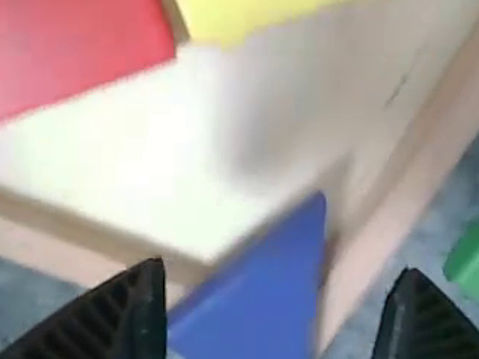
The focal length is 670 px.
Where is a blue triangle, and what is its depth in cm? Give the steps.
Location: (255, 315)
Edge pixels: (184, 300), (315, 318)
Size in the image = √((315 - 184)² + (318 - 300)²) = 132 px
Physical size ≈ 3.0 cm
Distance = focal length · physical size / size in the image = 670 · 3.0 / 132 = 15.2 cm
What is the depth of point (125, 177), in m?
0.150
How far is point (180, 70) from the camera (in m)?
0.138
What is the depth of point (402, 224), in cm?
14.6
